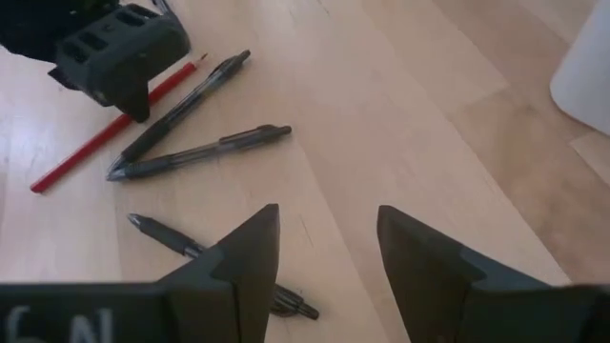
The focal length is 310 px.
Which way would a fan aimed from the red pencil @ (119, 124) at the black pen @ (261, 136) push the air, left or right as seen by the camera?
Right
Told to pick the object farther right in the photo, which should the robot choose: the red pencil @ (119, 124) or the black pen @ (261, 136)?
The black pen
